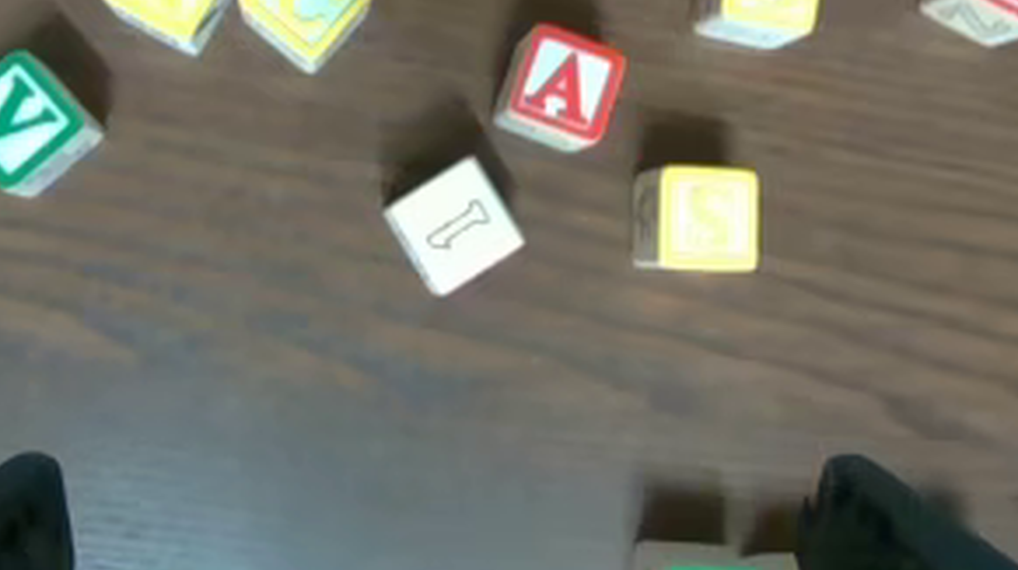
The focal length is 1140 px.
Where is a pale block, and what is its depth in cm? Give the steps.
Location: (456, 225)
Endpoints: (406, 255), (499, 200)
Apparent size = √((499 − 406)² + (255 − 200)²) = 108 px
True size ≈ 3.1 cm
Depth = focal length × true size / apparent size = 1140 × 3.1 / 108 = 32.7 cm
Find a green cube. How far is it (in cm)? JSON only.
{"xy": [19, 120], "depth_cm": 32.2}
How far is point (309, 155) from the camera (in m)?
0.359
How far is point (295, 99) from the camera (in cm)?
36.1
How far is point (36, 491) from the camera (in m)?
0.088
